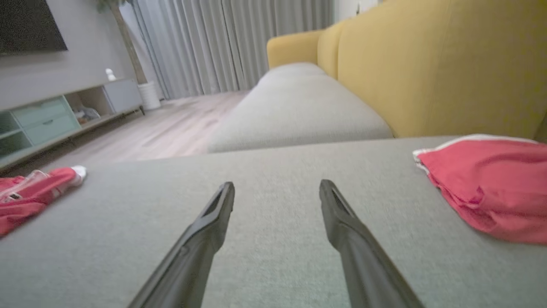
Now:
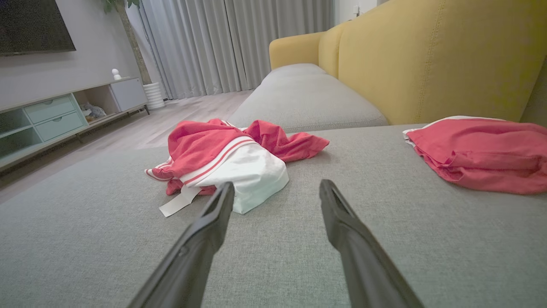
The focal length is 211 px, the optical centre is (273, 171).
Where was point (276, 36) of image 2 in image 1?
[274, 33]
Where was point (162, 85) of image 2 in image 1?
[158, 84]
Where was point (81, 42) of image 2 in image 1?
[74, 42]
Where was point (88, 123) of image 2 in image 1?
[80, 125]
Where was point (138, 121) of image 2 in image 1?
[133, 122]
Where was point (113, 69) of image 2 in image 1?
[106, 69]
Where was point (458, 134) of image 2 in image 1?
[482, 163]
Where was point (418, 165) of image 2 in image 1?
[435, 201]
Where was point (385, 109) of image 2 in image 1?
[389, 116]
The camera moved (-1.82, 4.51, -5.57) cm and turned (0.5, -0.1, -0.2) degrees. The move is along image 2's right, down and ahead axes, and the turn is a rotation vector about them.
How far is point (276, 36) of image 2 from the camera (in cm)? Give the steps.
In image 1: (274, 33)
Lens distortion: small
Without the rotation = (274, 33) rotated by (-0.5, 0.1, 0.2) degrees = (275, 36)
Disparity in x = 275 - 276 = -1 px, too small to triangulate
Estimated depth ≈ 327.2 cm
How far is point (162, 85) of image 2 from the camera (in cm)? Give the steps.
In image 1: (158, 84)
Lens distortion: small
Without the rotation = (158, 84) rotated by (-0.5, 0.1, 0.2) degrees = (159, 86)
Disparity in x = 159 - 162 = -3 px, too small to triangulate
Estimated depth ≈ 373.6 cm
